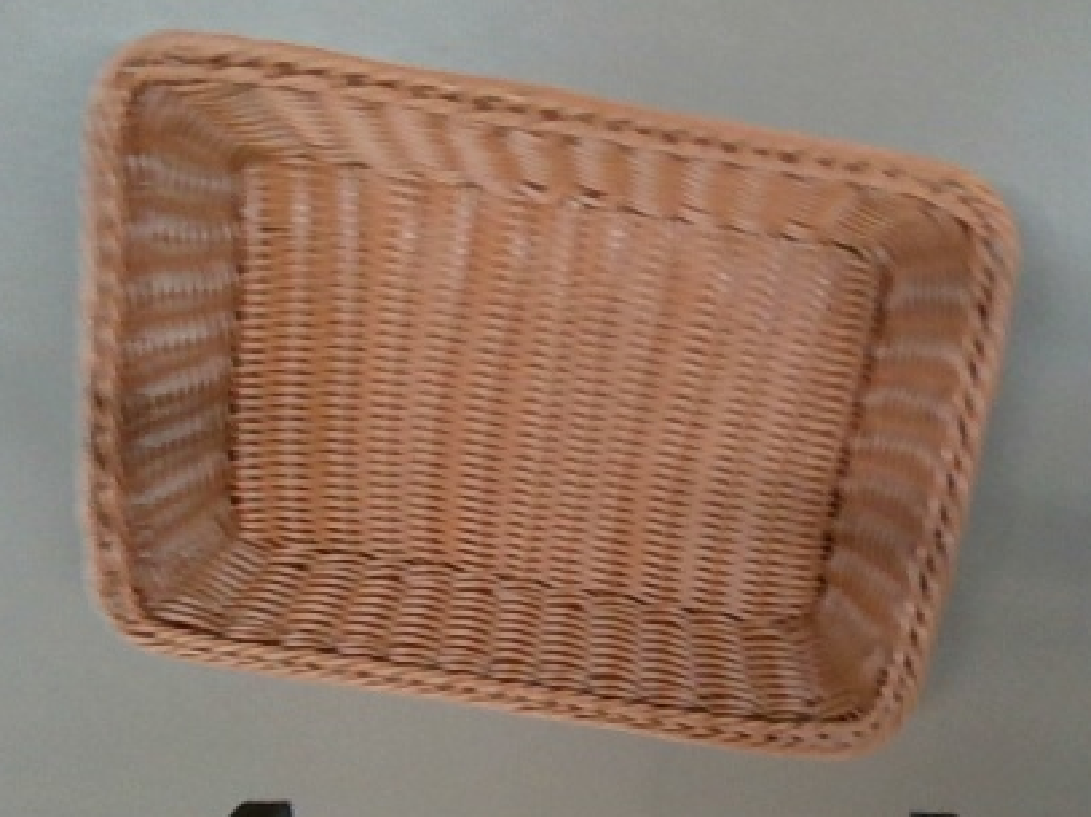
depth of the brown wicker basket:
46 cm
the brown wicker basket - width:
25 cm
the brown wicker basket length:
35 cm
